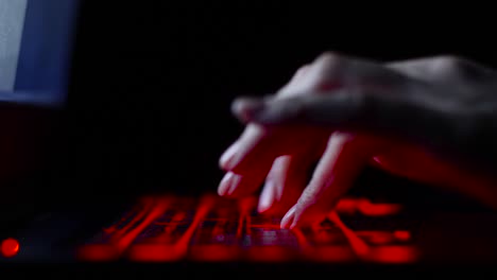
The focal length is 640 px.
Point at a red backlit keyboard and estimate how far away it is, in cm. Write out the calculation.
Pixel: (250, 232)
Edge pixels: (84, 245), (412, 235)
Apparent size = sqrt((412 - 84)^2 + (245 - 235)^2) = 328 px
Physical size: about 19.0 cm
Depth = focal length * physical size / apparent size = 640 * 19.0 / 328 = 37.1 cm
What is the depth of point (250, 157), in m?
0.33
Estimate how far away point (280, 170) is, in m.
0.41
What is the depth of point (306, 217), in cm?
38.3
